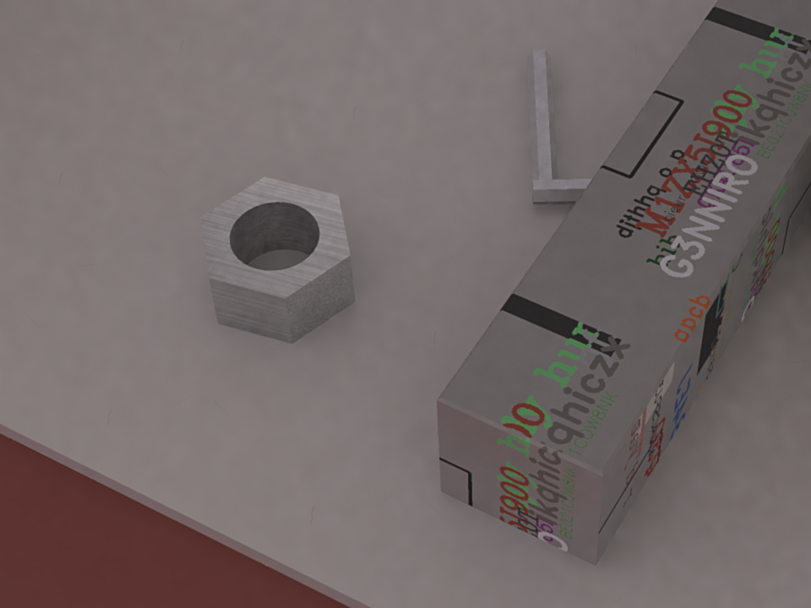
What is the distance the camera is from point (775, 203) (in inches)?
18.24

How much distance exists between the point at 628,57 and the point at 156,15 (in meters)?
0.151

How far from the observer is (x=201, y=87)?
1.815ft

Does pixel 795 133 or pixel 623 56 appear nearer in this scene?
pixel 795 133

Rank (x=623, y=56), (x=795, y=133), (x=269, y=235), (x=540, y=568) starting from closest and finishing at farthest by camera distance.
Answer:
(x=540, y=568) < (x=795, y=133) < (x=269, y=235) < (x=623, y=56)

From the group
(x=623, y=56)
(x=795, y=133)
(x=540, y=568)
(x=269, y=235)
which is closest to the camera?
(x=540, y=568)

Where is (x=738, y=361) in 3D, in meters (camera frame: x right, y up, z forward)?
(0.089, -0.016, 0.480)

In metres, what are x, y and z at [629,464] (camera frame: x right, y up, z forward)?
(0.054, -0.038, 0.431)

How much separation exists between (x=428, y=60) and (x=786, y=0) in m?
0.113

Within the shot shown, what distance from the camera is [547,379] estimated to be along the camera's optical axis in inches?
16.81

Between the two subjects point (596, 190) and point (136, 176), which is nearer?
point (596, 190)

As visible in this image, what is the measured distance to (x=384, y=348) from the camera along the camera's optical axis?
488mm

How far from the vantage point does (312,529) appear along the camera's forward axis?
1.486ft

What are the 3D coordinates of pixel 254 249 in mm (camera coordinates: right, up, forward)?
(-43, 15, 507)

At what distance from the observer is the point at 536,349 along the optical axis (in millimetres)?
433

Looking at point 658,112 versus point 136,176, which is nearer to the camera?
point 658,112

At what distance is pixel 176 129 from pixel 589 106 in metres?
0.125

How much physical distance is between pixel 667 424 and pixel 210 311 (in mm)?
132

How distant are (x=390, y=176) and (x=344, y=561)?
130 millimetres

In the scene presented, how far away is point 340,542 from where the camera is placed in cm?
45.0

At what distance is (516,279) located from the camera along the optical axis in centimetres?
50.1

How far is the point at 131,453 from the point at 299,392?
47mm

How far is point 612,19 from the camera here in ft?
1.851
